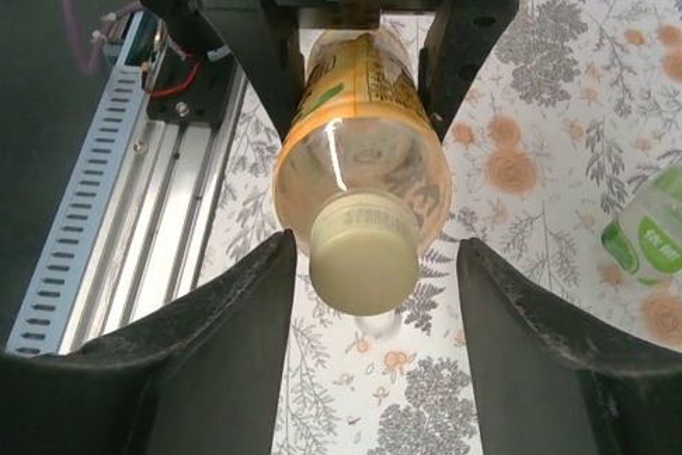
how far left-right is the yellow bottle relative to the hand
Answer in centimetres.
Looks like 0.5 centimetres to the left.

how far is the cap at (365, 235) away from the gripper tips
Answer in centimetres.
I'd put it at 0.7 centimetres.

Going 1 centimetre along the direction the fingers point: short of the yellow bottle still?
yes

